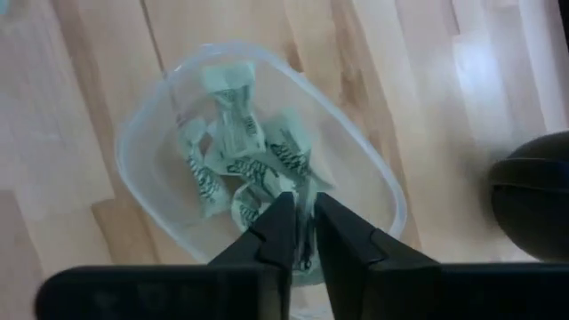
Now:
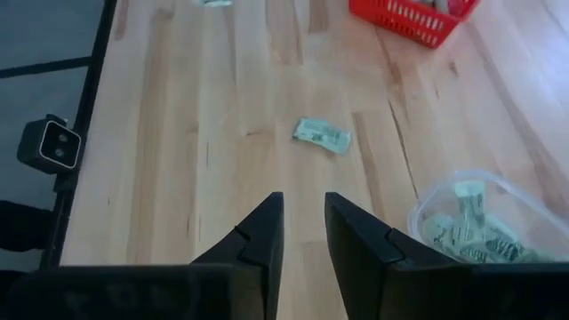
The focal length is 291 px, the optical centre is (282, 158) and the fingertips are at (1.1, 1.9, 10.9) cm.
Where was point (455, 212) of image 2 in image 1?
[214, 116]
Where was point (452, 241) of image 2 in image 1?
[220, 154]
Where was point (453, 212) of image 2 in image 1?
[212, 115]
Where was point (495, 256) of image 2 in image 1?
[278, 166]
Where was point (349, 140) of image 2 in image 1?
out of view
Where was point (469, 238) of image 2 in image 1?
[241, 149]
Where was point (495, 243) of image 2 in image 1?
[280, 148]
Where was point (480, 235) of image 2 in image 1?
[254, 143]
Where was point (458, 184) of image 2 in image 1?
[208, 69]
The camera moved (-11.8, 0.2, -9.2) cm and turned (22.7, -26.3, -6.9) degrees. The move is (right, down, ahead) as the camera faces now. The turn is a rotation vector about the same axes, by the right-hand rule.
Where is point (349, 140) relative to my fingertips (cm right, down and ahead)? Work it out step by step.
Same point in image 1: out of view, so can't triangulate
Estimated depth ~ 30.8 cm
Right of the camera = (x - centre x) * depth / focal length = (349 - 282) * 30.8 / 291 = 7.1 cm
Down from the camera = (y - centre y) * depth / focal length = (140 - 158) * 30.8 / 291 = -1.9 cm
Offset = (right, down, depth) - fingertips = (7.1, -1.9, 30.8) - (1.1, 1.9, 10.9) = (6.0, -3.8, 19.9) cm
Between the fingers? no
